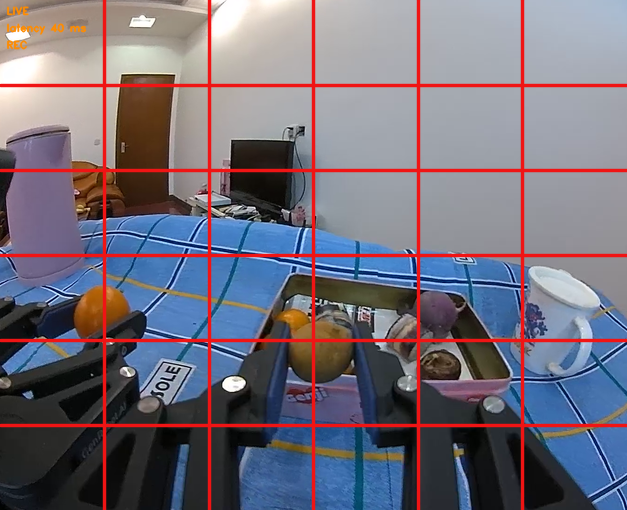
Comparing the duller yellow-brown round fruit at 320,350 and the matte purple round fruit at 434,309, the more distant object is the matte purple round fruit.
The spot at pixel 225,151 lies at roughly 262.9cm from the camera.
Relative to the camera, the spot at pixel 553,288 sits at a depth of 22.5cm.
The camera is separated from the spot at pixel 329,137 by 163.5cm.
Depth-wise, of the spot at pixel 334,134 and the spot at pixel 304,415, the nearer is the spot at pixel 304,415.
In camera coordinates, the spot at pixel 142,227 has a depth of 39.6cm.
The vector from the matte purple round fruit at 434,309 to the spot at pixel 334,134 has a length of 154.5cm.
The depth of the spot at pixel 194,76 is 310.9cm.
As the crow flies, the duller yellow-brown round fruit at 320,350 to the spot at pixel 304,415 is 11.5cm.
